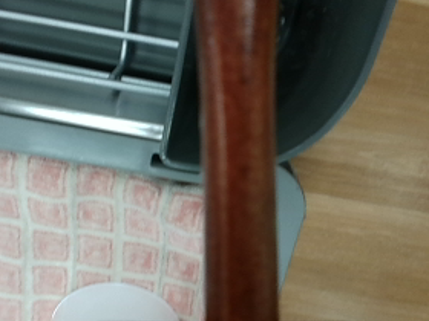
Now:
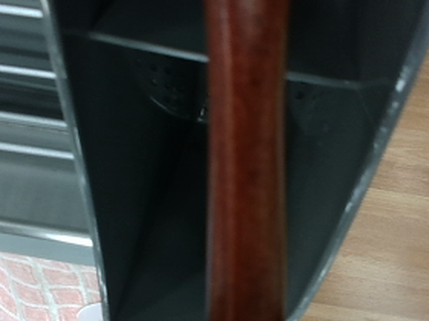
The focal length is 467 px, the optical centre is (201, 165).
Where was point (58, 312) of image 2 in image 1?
[33, 308]
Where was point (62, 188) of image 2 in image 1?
[90, 97]
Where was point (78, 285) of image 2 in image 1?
[68, 257]
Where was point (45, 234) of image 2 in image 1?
[80, 117]
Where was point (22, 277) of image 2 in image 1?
[4, 248]
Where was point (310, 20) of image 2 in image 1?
out of view
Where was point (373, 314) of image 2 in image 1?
out of view
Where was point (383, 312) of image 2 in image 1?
out of view
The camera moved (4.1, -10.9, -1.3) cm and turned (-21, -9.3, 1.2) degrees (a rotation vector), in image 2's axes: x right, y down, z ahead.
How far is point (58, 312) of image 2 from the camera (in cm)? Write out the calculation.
Same point in image 1: (33, 308)
Lens distortion: small
With the camera's turn undone = (33, 308) rotated by (21, 9.3, -1.2) degrees = (121, 132)
Disparity in y = 132 - 312 = -180 px
Pixels from centre = 132 - 165 = -33 px
Depth = (focal length · move down - pixels from centre · move ahead) / disparity = (467 · (-10.9) - (-33) · (-1.3)) / (-180) = (-5090.3 - 42.9) / (-180) = -5133.2 / (-180) = 28.5 cm
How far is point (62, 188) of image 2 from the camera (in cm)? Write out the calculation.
Same point in image 1: (90, 97)
Lens distortion: small
With the camera's turn undone = (90, 97) rotated by (21, 9.3, -1.2) degrees = (156, -91)
Disparity in y = -91 - 188 = -279 px
Pixels from centre = -91 - 165 = -256 px
Depth = (focal length · move down - pixels from centre · move ahead) / disparity = (467 · (-10.9) - (-256) · (-1.3)) / (-279) = (-5090.3 - 332.8) / (-279) = -5423.1 / (-279) = 19.4 cm
